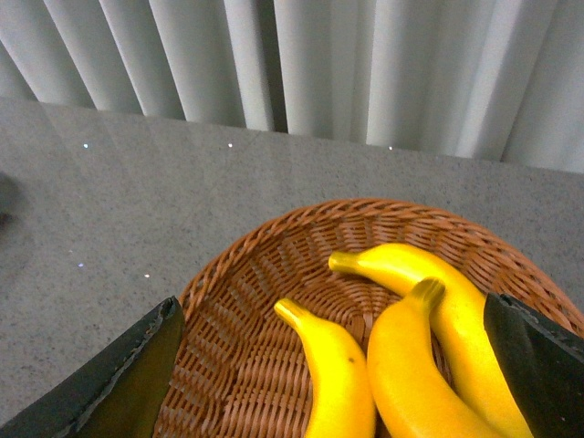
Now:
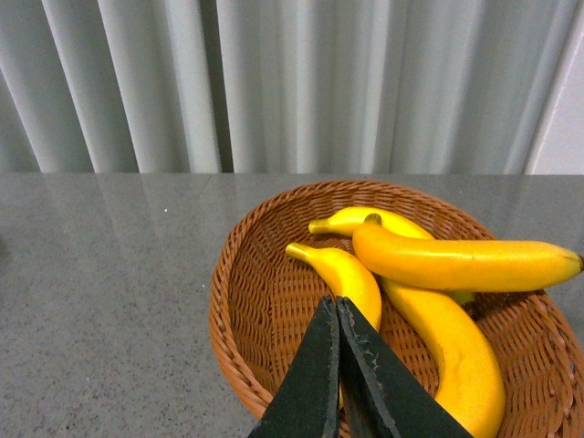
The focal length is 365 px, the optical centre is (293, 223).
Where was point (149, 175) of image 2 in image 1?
[192, 126]
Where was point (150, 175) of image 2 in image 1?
[193, 126]
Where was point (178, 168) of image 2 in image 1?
[231, 117]
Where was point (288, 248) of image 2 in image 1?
[276, 307]
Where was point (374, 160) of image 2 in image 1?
[480, 139]
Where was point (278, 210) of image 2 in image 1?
[285, 236]
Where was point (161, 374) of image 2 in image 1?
out of view
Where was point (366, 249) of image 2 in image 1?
[372, 362]
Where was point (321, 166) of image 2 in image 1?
[400, 139]
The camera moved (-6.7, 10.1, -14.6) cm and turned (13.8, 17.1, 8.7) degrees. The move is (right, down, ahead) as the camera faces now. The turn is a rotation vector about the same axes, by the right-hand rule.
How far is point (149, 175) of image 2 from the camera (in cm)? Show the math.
Same point in image 1: (192, 126)
Lens distortion: small
Corrected for the turn = (192, 126) rotated by (-13.8, -17.1, -8.7) degrees = (57, 236)
Parallax in x = 57 - 149 = -92 px
Pixels from centre = 57 - 293 = -236 px
Depth = (focal length × move right - pixels from centre × move ahead) / parallax = (365 × (-6.7) - (-236) × (-14.6)) / (-92) = (-2445.5 - 3445.6) / (-92) = -5891.1 / (-92) = 64.0 cm
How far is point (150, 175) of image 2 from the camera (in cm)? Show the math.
Same point in image 1: (193, 126)
Lens distortion: small
Corrected for the turn = (193, 126) rotated by (-13.8, -17.1, -8.7) degrees = (58, 236)
Parallax in x = 58 - 150 = -92 px
Pixels from centre = 58 - 293 = -235 px
Depth = (focal length × move right - pixels from centre × move ahead) / parallax = (365 × (-6.7) - (-235) × (-14.6)) / (-92) = (-2445.5 - 3431) / (-92) = -5876.5 / (-92) = 63.9 cm
